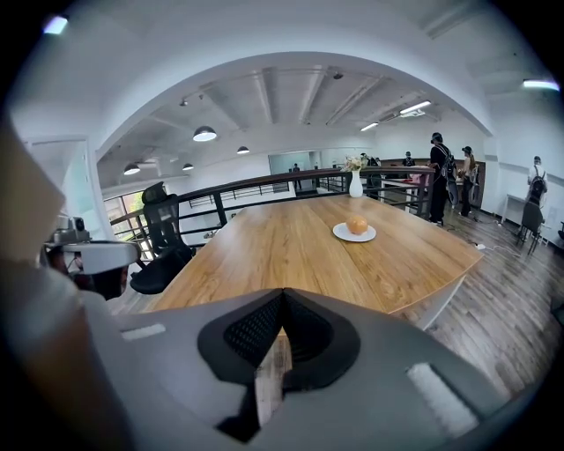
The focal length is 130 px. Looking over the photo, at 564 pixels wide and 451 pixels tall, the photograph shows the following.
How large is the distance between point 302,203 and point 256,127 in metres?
6.61

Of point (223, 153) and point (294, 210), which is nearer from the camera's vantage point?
point (294, 210)

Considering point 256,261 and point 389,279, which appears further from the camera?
point 256,261

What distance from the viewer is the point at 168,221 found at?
1011 millimetres

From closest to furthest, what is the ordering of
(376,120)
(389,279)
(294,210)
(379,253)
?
(389,279)
(379,253)
(294,210)
(376,120)

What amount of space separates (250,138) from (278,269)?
7036mm

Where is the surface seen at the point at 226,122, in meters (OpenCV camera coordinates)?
(-2.419, -4.220, 4.595)

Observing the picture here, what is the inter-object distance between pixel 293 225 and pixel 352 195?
64.4 cm

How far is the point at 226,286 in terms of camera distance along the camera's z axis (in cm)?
30.1

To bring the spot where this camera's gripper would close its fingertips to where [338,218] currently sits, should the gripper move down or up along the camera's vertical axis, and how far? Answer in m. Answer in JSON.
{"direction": "up", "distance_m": 0.068}

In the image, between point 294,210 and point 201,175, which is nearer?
point 294,210

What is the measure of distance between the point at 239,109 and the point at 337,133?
4609 mm

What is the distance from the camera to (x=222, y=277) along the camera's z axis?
0.33 metres

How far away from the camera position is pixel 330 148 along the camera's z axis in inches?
232.36

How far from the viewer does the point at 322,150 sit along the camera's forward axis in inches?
237.44

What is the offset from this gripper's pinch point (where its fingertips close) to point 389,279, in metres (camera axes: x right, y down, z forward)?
(0.254, 0.082, 0.139)

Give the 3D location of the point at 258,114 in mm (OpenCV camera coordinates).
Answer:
(-1072, -4557, 4673)

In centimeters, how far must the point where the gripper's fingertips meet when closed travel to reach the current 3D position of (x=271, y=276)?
23.6

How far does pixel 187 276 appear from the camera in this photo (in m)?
0.34

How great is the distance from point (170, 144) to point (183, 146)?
79.1 centimetres

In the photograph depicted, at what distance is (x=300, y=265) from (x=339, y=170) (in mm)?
1089

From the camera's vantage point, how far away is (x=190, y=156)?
5.57 metres

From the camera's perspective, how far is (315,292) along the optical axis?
0.26 m

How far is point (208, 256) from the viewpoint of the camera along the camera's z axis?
0.44 m

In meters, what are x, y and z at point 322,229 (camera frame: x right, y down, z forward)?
(0.157, 0.030, 0.529)

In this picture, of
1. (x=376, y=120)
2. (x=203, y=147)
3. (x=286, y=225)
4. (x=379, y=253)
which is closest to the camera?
(x=379, y=253)

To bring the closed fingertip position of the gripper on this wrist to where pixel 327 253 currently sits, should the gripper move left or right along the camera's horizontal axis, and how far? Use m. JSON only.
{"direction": "right", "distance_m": 0.138}
